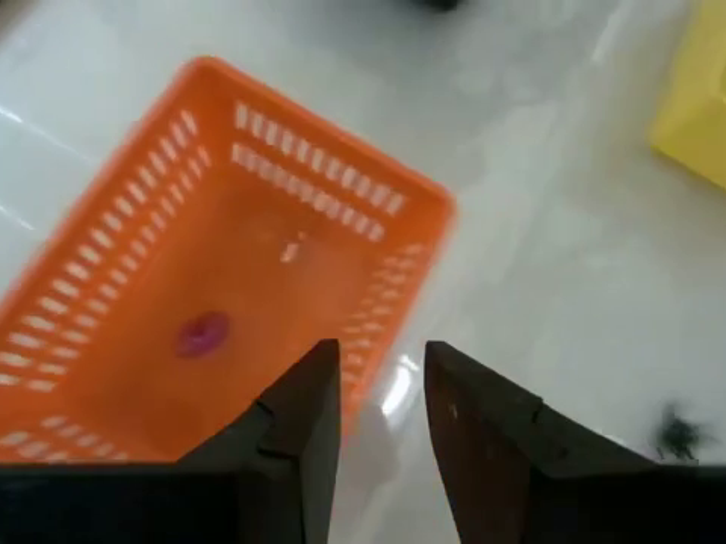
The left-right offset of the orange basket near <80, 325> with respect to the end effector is 4 inches left.
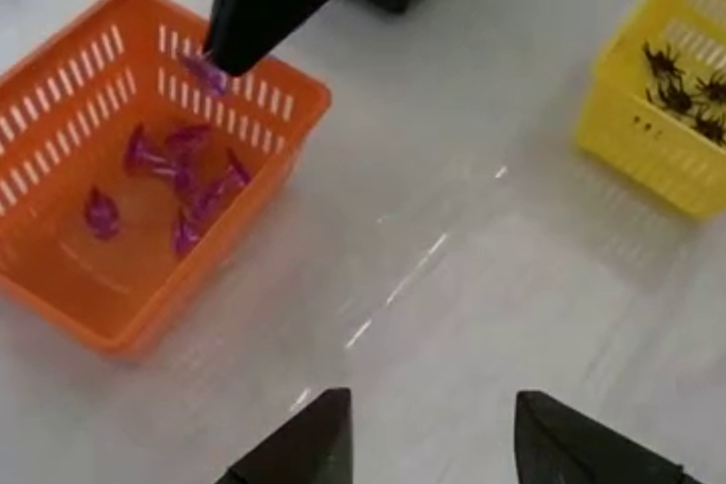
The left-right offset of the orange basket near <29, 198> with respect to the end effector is 7 inches left.
